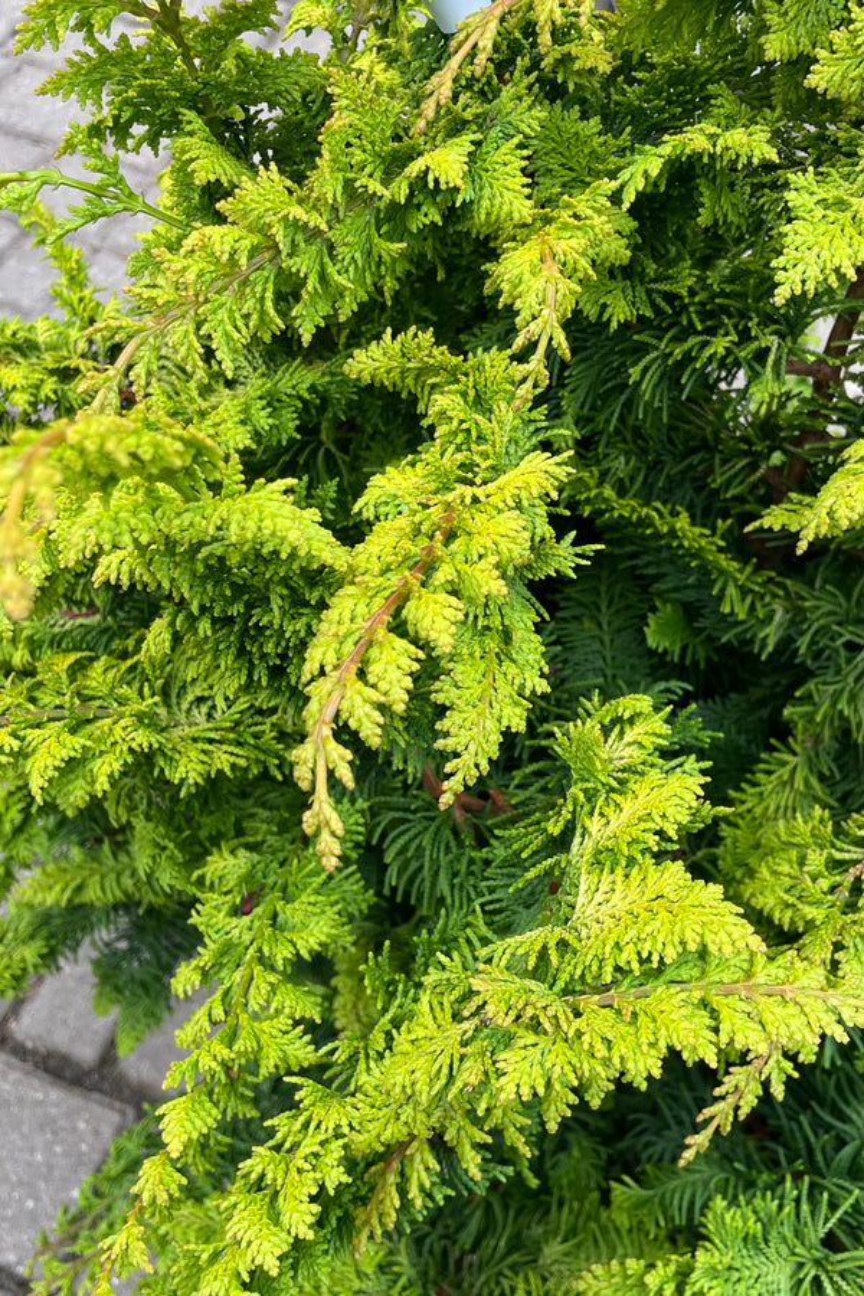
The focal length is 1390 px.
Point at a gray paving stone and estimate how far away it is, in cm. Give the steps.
Position in the image: (65, 1015)
Opposite edges: (64, 965), (66, 1056)
Span in the image = sqrt((66 - 64)**2 + (1056 - 965)**2) = 91 px
Real span ~ 8.5 cm
Depth = focal length * real span / span in the image = 1390 * 8.5 / 91 = 129.8 cm
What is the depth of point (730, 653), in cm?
105.0
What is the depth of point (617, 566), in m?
1.02
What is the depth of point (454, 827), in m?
0.94
